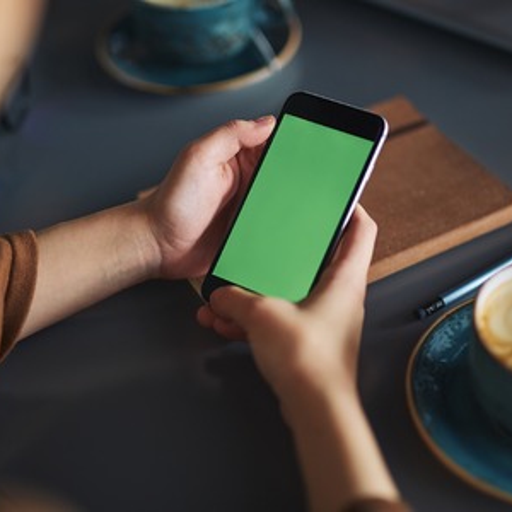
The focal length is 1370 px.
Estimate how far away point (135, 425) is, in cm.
76.1
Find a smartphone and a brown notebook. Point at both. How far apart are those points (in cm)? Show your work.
Smartphone: pixel (299, 198), depth ~ 81.0 cm
Brown notebook: pixel (429, 193), depth ~ 85.9 cm
Offset across the image ~ 8.3 cm
Depth offset = 85.9 - 81.0 = 4.9 cm
Straight-line distance = sqrt(offset across the image**2 + depth offset**2) = sqrt(8.3**2 + 4.9**2) = 9.6 cm
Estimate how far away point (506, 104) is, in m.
0.941
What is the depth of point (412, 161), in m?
0.884
